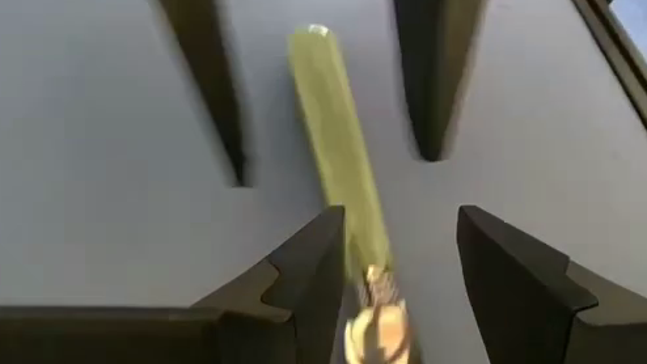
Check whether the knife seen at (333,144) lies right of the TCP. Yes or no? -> No.
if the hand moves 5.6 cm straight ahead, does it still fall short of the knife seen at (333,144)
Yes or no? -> No.
